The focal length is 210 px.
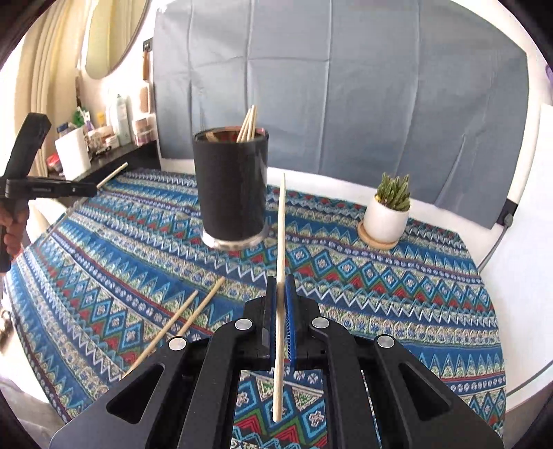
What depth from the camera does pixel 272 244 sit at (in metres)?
0.34

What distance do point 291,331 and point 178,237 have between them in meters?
0.31

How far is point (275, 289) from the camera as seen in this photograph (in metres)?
0.11

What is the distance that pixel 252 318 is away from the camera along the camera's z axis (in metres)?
0.09

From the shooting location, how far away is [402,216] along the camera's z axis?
0.977 ft

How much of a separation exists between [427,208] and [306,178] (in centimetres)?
35.5

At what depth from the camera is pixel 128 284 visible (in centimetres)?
24.7

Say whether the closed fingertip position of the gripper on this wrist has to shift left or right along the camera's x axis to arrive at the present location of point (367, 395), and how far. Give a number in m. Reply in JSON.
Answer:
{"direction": "right", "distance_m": 0.024}

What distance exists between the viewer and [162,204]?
42.1 centimetres

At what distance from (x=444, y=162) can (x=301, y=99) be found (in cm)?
39.2

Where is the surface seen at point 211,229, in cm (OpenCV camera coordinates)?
(-10.0, 0.0, 31.8)

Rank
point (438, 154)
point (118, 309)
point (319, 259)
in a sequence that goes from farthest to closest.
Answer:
1. point (438, 154)
2. point (319, 259)
3. point (118, 309)

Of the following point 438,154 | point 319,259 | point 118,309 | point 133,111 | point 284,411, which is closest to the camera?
point 284,411

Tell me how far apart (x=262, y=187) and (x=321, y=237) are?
130mm

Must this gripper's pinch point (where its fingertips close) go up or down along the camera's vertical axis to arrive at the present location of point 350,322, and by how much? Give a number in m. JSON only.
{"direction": "down", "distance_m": 0.075}

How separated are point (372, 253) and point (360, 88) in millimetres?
367

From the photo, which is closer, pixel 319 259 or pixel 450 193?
pixel 319 259

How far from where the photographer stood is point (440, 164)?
39.7 centimetres

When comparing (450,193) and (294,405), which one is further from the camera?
(450,193)

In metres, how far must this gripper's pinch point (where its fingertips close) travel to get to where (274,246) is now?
0.20

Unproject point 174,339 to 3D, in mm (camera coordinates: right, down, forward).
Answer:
(-38, 41, 66)

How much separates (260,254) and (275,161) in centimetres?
33.7

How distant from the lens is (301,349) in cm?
6.9

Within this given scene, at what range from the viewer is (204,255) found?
30.8 cm

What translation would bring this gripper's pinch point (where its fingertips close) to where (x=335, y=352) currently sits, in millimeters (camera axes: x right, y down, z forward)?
(19, 5, -68)

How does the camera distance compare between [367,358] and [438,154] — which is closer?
[367,358]

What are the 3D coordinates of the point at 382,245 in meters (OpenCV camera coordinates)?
(0.183, 0.027, 0.332)
